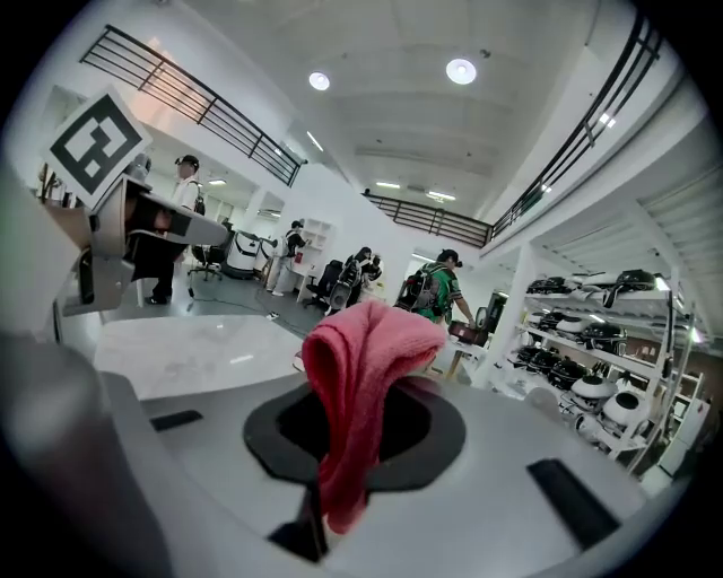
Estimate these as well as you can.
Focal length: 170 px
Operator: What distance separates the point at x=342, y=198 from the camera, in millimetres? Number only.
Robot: 3873
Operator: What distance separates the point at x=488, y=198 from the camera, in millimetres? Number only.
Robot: 5116
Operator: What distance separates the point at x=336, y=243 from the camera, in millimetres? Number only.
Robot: 3887
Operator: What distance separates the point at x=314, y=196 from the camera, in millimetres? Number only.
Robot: 4102
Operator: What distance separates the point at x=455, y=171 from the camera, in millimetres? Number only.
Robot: 5206
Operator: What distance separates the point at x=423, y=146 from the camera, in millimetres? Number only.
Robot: 4750
